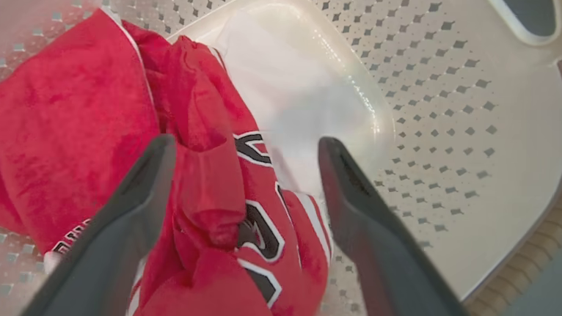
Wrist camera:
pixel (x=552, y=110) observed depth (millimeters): 185
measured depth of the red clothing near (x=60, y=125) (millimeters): 166
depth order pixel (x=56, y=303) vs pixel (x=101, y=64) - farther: pixel (x=101, y=64)
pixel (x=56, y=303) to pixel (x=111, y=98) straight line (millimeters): 133
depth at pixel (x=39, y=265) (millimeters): 189
